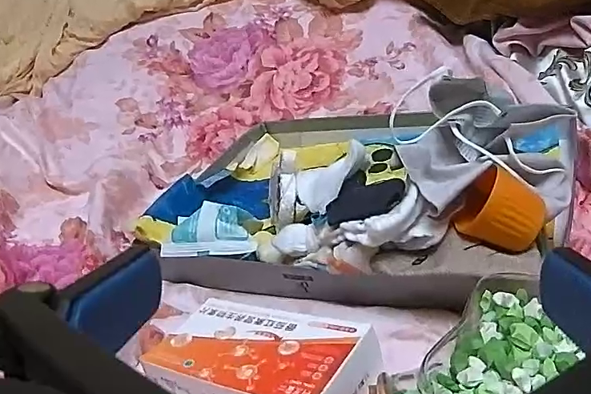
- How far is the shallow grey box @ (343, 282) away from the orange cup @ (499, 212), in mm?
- 113 mm
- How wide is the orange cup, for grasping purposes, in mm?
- 51 mm
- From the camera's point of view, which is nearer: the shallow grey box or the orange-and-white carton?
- the orange-and-white carton
